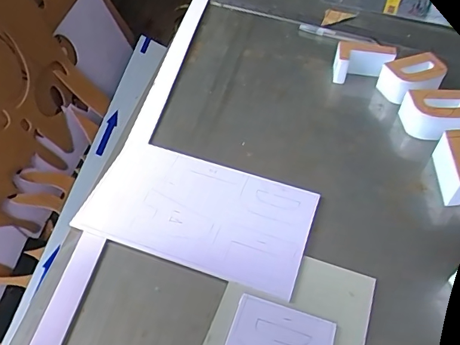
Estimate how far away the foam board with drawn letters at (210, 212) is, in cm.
50.7
